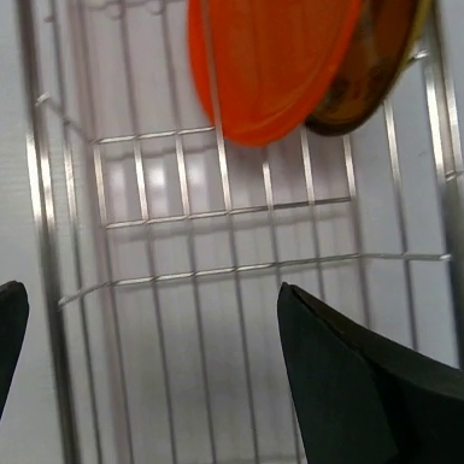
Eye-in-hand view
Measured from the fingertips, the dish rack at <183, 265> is 17.7 centimetres away.
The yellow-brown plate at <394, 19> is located 16.0 centimetres from the end effector's fingertips.
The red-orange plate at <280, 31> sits 16.0 centimetres from the gripper's fingertips.
